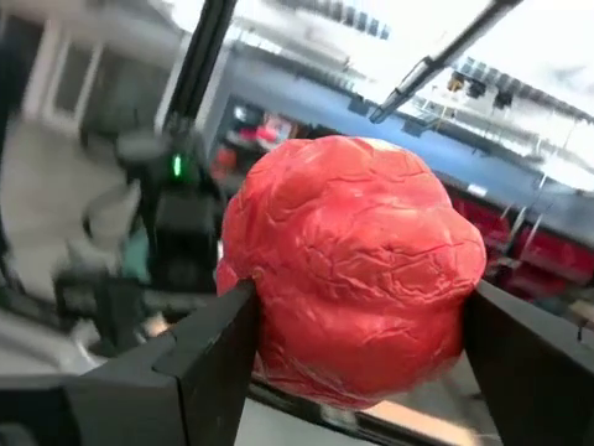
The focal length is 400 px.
Question: How wide does the red wrinkled fruit at (x=349, y=239) measure? Give it in centimetres. Digits only.
Answer: 6.6

Question: How far away does the red wrinkled fruit at (x=349, y=239) sit from the point where this was shot? Give it in centimetres. Digits only.
Answer: 9.3

